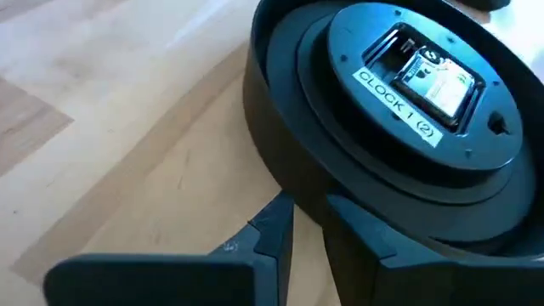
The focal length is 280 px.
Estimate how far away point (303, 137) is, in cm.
13.4
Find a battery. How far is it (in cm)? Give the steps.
Location: (433, 81)
Edge pixels: (407, 62), (465, 106)
Size in the image = sqrt((465 - 407)^2 + (106 - 62)^2) = 73 px
True size: about 4.1 cm
Depth = focal length * true size / size in the image = 280 * 4.1 / 73 = 15.7 cm
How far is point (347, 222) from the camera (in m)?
0.07
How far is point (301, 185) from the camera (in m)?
0.13
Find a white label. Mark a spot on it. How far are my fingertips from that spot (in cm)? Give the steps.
Where the fingertips would meet: at (299, 203), depth: about 11.0 cm
White label: at (386, 94), depth: about 14.1 cm
Ahead = object depth - fingertip depth = 14.1 - 11.0 = 3.1 cm
Right of the fingertips: about 4.7 cm
Down from the fingertips: about -5.0 cm
Distance = sqrt(ahead^2 + right^2 + down^2) = sqrt(3.1^2 + 4.7^2 + (-5.0)^2) = 7.5 cm
